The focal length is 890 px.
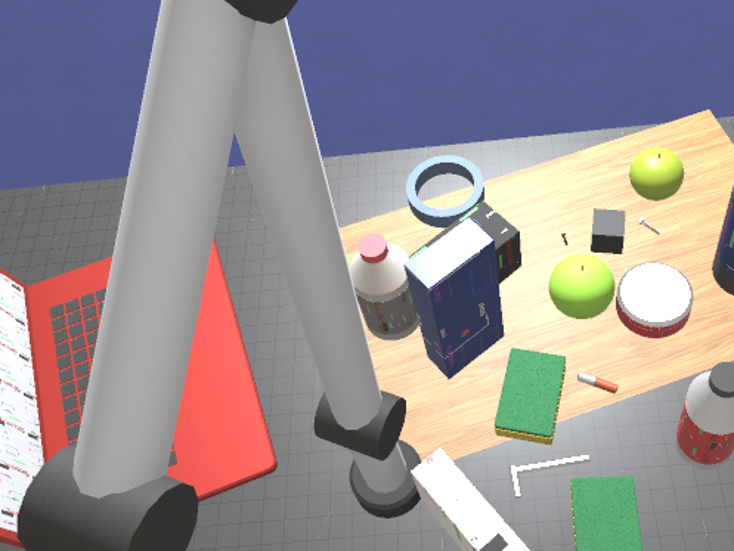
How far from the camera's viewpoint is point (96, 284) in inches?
45.27

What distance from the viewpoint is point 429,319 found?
91.0 cm

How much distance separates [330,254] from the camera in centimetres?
59.8

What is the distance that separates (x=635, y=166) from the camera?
1.055 metres

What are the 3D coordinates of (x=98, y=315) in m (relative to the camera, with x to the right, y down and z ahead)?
(-0.324, 0.048, 1.124)

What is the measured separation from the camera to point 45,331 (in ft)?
3.689

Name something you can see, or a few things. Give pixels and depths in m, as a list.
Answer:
- can (653, 300): 0.970 m
- laptop (25, 380): 1.063 m
- box (457, 297): 0.887 m

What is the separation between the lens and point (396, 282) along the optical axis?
95.6cm

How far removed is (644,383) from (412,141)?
0.749 m

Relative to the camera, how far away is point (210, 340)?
42.33 inches

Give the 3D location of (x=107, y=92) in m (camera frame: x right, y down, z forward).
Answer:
(-0.420, -0.299, 1.488)

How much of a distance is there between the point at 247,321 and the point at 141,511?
66.0 cm

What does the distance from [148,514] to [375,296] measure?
54.1cm

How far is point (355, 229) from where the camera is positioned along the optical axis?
3.740 feet
